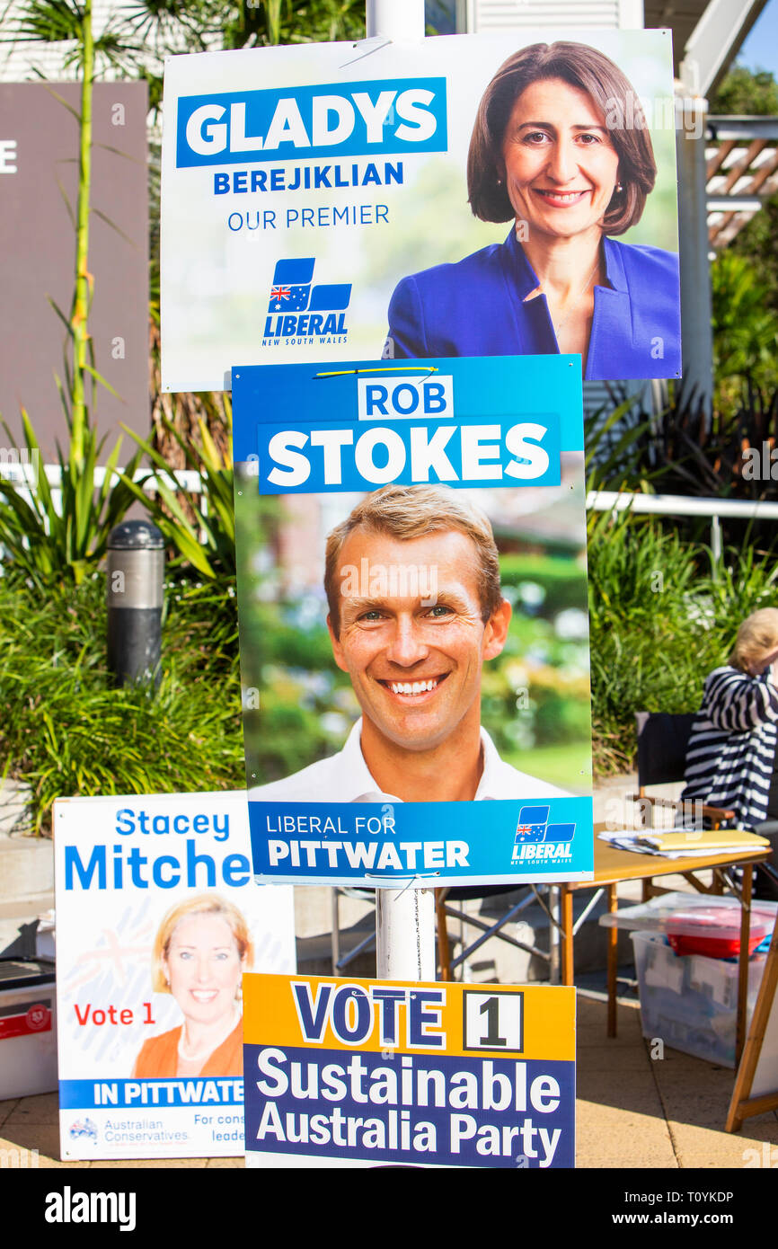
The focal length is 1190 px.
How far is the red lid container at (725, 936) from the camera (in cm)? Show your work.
Endpoints: (665, 929), (771, 935)
Physical size ≈ 39.2 cm
Apparent size = √((771 − 665)² + (935 − 929)²) = 106 px
Distance = focal length × physical size ÷ apparent size = 1190 × 39.2 ÷ 106 = 440.1 cm
